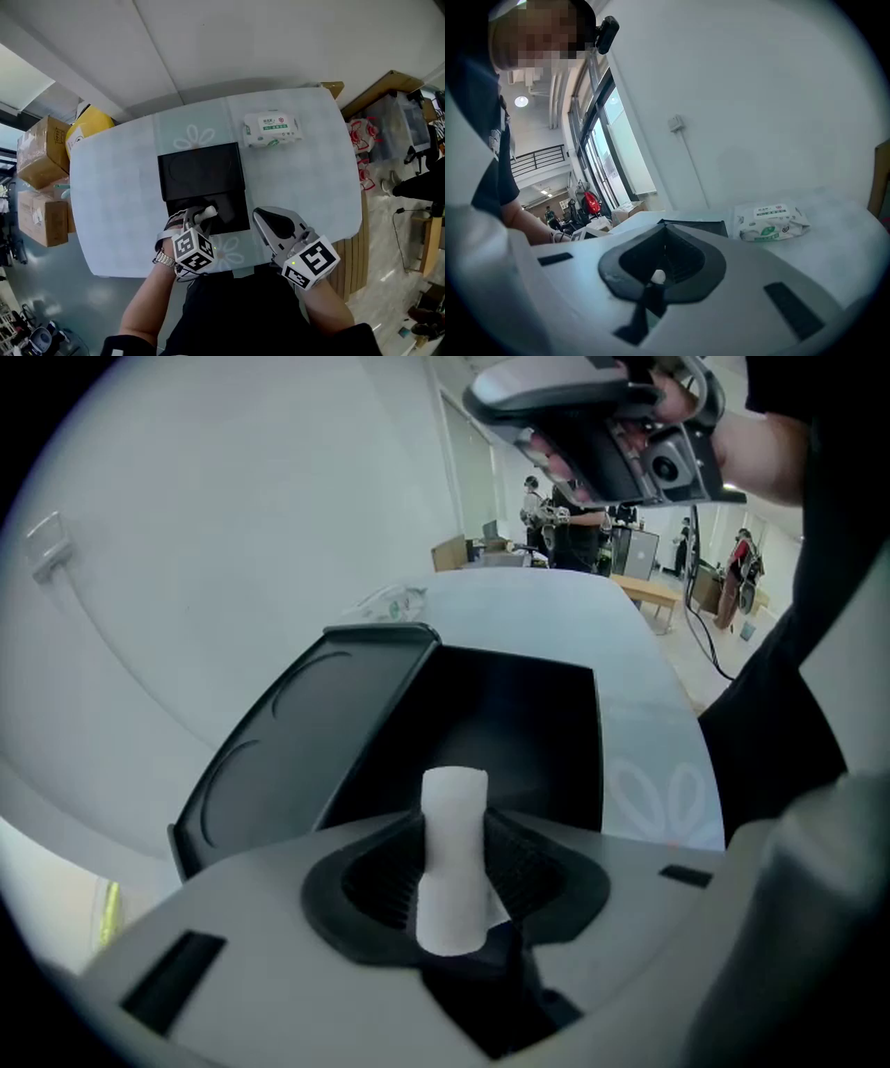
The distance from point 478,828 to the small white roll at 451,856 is 1.9 cm.
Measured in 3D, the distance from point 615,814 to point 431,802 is 13.5 cm.
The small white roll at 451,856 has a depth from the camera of 8.9 cm.
